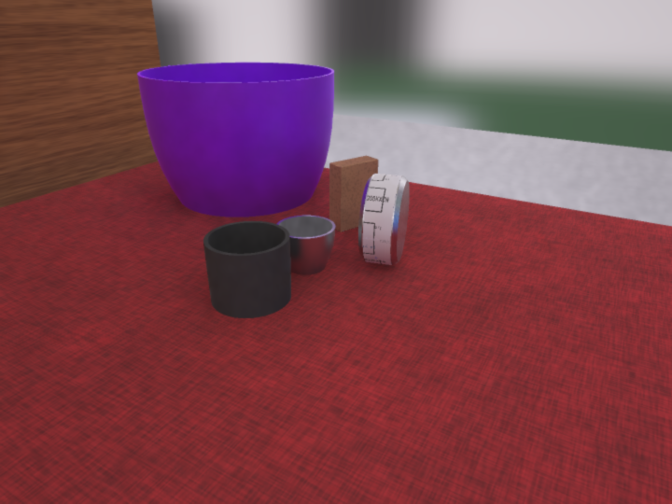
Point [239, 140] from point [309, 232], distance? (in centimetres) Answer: 13
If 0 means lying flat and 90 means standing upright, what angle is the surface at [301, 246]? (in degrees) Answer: 85
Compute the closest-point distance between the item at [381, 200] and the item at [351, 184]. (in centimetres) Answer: 4
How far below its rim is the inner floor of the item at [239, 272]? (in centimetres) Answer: 5
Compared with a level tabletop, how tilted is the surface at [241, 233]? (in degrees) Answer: 90
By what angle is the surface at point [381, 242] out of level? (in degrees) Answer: 83
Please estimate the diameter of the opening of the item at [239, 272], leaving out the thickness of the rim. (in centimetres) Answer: 6
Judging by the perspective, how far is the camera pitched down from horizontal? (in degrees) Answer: 26
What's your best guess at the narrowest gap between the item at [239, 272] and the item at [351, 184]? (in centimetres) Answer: 12
